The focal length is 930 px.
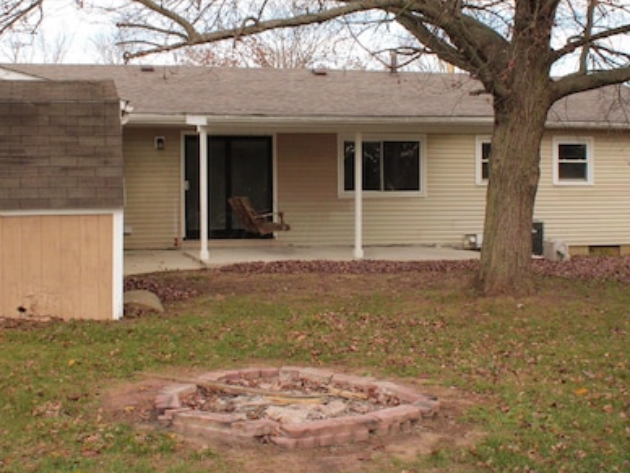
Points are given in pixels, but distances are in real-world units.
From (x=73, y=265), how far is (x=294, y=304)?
107 inches

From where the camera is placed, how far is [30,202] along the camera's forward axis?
9.70 m

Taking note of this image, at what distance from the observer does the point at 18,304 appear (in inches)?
384

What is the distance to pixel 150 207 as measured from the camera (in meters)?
17.5

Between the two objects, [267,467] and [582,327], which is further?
[582,327]

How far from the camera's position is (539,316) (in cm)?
1021

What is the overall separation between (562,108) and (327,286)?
9364 mm

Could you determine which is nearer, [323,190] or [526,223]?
[526,223]

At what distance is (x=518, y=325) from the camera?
9.79 m

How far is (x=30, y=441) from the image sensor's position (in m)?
5.55

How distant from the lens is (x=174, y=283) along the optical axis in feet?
42.0

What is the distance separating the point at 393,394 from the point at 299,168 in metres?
12.0

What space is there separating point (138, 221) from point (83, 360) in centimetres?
971

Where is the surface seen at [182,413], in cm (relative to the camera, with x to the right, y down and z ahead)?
(-84, 113, 586)

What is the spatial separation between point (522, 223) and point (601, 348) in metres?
2.61

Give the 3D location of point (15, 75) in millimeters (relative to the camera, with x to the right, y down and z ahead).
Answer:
(-4814, -2586, 14591)

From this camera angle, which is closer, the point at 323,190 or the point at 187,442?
the point at 187,442

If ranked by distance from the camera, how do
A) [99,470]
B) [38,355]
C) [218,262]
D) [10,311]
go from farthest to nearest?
[218,262]
[10,311]
[38,355]
[99,470]

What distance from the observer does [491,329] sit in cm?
965

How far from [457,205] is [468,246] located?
91 cm

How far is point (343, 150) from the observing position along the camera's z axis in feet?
60.7

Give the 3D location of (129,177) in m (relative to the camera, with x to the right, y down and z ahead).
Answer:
(-3.52, -1.11, 17.35)

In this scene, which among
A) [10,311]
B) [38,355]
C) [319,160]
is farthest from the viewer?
[319,160]
